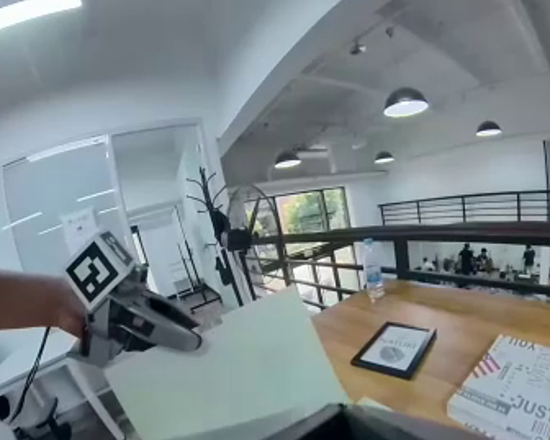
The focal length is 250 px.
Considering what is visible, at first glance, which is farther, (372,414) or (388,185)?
(388,185)

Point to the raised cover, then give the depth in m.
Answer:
[229,368], 0.289 m

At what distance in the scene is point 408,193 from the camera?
6610mm

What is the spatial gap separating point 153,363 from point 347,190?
7417 mm

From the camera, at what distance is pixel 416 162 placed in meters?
6.287

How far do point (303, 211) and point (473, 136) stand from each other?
465.4 centimetres

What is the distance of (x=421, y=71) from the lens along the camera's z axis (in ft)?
12.829

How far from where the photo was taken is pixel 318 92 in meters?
4.732

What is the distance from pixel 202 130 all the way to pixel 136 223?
2.977 meters

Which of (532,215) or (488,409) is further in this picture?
(532,215)

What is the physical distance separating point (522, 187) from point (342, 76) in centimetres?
458.7

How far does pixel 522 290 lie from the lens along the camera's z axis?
564mm

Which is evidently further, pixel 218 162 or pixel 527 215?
pixel 527 215

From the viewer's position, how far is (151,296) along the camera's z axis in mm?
345

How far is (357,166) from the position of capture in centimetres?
668.7

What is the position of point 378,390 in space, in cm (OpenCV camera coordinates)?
(19.6, 33.9, 38.5)

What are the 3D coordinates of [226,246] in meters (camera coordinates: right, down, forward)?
(-0.351, 0.182, 1.847)

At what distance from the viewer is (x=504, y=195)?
4.323m
